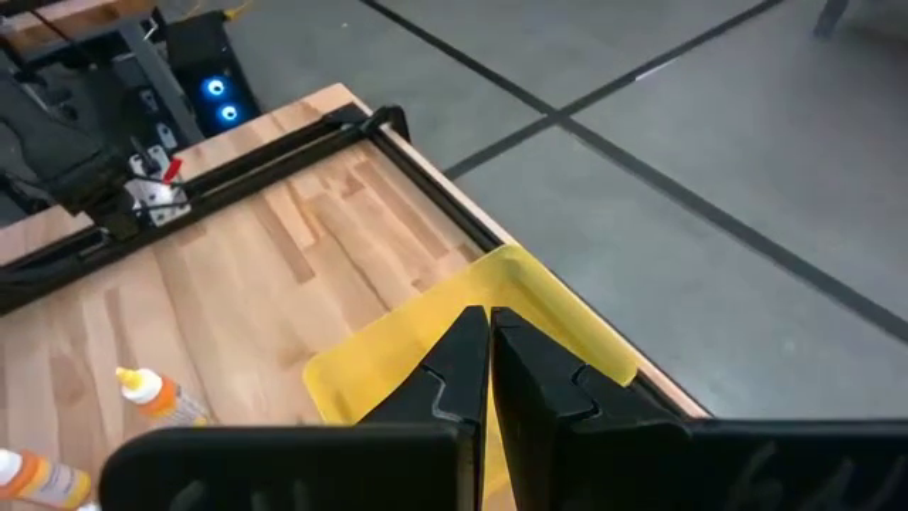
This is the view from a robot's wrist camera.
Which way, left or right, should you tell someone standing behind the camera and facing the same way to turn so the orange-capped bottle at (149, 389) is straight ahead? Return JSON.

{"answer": "left"}

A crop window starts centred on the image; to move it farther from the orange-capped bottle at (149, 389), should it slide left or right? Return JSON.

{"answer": "right"}

